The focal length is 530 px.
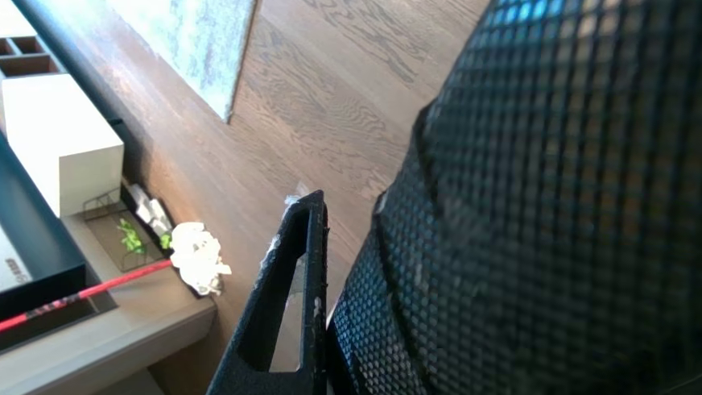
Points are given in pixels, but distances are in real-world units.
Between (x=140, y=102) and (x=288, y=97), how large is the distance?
109.8cm

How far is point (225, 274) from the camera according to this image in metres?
2.495

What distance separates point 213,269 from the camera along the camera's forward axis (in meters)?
2.465

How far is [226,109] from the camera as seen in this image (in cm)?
206.8

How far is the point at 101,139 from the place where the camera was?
2574 millimetres

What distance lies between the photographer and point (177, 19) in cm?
210.4

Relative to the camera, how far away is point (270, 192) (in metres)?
2.037

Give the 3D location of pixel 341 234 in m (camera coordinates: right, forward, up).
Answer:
(-0.034, 1.768, -0.126)

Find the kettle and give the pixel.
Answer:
(585, 218)

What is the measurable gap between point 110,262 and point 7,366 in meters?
0.681

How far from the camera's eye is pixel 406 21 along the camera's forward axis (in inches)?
55.13

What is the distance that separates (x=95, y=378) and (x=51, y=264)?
60.4cm

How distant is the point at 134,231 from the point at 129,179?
1.137 feet

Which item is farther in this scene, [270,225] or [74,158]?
[74,158]

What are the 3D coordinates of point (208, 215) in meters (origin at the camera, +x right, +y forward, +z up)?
(-0.680, 2.432, -0.086)

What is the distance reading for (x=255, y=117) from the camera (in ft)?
6.441

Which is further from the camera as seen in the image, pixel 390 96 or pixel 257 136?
pixel 257 136

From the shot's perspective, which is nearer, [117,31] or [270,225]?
[270,225]
